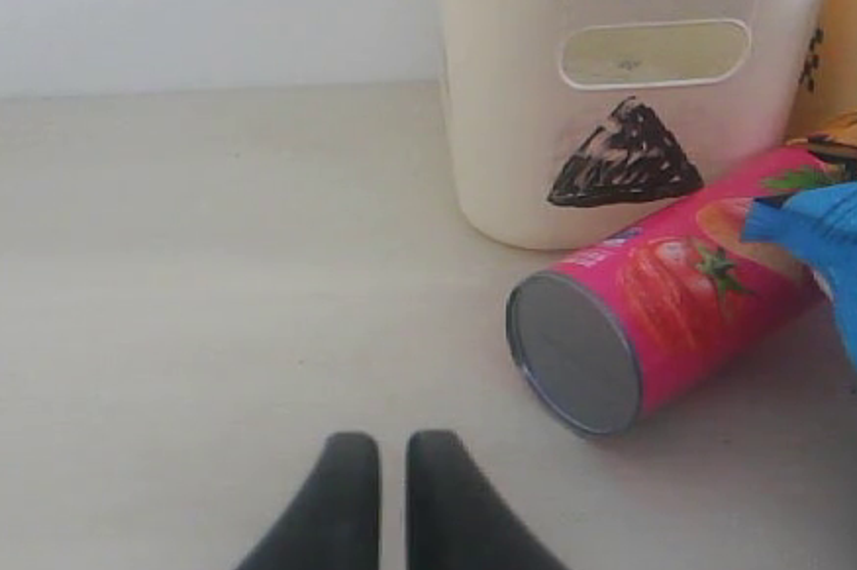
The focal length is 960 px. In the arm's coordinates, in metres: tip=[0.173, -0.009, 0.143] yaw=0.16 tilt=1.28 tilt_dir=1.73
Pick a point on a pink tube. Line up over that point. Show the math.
Pink tube: pixel (665, 312)
Spot straight below the gripper: below the image
Error right in the image: about 0.094 m
Error up in the image: about 0.193 m
Image right, in the arm's axes = (cos(yaw), sin(yaw)) = (cos(0.16), sin(0.16)) = (0.987, 0.159)
Image up, in the arm's axes = (-sin(yaw), cos(yaw)) = (-0.159, 0.987)
Move = error right * image right + error up * image up = 0.094 * (0.987, 0.159) + 0.193 * (-0.159, 0.987) = (0.062, 0.205) m
Goal = tip + move = (0.173, -0.009) + (0.062, 0.205) = (0.235, 0.196) m
Length of the move = sqrt(0.062^2 + 0.205^2) = 0.214 m
Already lined up (within 0.02 m)? 0.214 >= 0.02, so no
